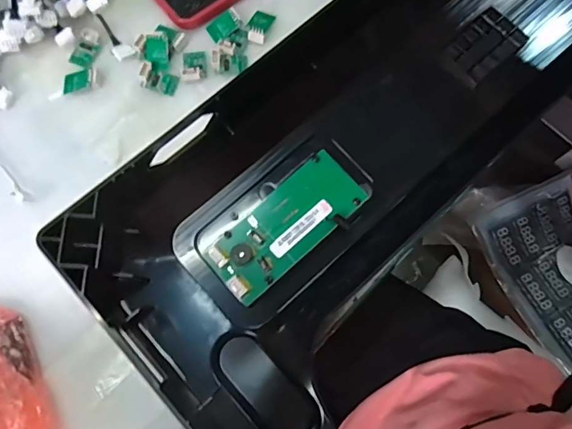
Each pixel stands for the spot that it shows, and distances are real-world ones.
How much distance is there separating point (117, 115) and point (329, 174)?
16.1cm

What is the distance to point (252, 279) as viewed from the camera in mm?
294

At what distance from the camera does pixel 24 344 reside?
28.8 cm

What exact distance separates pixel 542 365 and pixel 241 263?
0.332 meters

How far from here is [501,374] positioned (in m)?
0.412

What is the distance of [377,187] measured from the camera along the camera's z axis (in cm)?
32.2

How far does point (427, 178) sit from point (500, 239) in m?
0.633

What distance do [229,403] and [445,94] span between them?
260 millimetres

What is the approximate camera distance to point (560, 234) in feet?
2.942

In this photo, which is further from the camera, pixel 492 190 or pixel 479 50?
pixel 492 190

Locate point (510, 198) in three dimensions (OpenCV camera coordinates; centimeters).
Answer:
(43.0, -3.1, 88.2)

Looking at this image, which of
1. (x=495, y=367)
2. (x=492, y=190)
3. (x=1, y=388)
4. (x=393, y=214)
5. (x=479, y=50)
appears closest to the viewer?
(x=1, y=388)

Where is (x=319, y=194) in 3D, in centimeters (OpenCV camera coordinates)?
(2.3, -1.3, 31.5)

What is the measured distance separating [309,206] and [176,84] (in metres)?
0.139

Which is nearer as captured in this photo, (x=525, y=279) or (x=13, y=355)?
(x=13, y=355)

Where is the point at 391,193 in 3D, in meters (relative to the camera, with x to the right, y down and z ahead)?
(0.073, -0.015, 0.320)

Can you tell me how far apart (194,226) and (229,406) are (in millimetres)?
118

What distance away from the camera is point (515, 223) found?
2.883 feet

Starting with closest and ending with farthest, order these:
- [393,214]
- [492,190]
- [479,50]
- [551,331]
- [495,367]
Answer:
[393,214]
[479,50]
[495,367]
[551,331]
[492,190]

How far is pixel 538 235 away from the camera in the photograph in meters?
0.888

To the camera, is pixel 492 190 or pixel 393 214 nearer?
pixel 393 214

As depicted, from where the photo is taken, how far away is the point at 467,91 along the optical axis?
0.342 metres

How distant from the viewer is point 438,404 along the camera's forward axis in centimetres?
39.3
